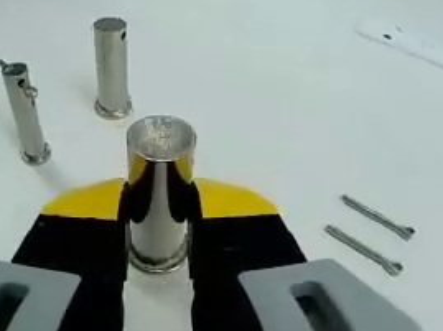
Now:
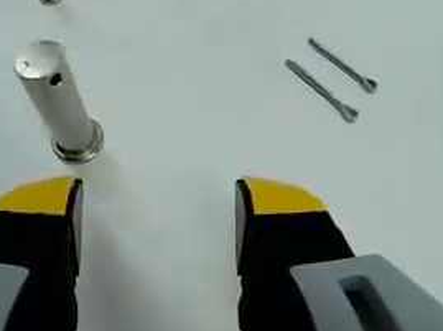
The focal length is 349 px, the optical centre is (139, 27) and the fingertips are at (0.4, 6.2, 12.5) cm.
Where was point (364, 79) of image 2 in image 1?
[402, 228]
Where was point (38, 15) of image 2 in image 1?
[21, 177]
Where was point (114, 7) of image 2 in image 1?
[111, 169]
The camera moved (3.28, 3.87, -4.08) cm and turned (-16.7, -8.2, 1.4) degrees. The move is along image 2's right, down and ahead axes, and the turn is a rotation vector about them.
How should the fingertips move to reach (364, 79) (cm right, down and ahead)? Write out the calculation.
Same point in image 1: (402, 228)
Lens distortion: too large to triangulate
Depth: about 16.8 cm
Right of the camera: about 12.9 cm
Down from the camera: about 3.0 cm
From the fingertips = (right, down, depth) - fingertips = (12.9, 3.0, 16.8) - (0.4, 6.2, 12.5) = (12.5, -3.2, 4.3) cm
Between the fingers? no
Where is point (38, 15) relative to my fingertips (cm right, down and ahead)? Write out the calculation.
Same point in image 1: (21, 177)
Lens distortion: too large to triangulate
Depth: about 23.9 cm
Right of the camera: about -7.1 cm
Down from the camera: about -0.8 cm
From the fingertips = (right, down, depth) - fingertips = (-7.1, -0.8, 23.9) - (0.4, 6.2, 12.5) = (-7.5, -7.0, 11.4) cm
Between the fingers? no
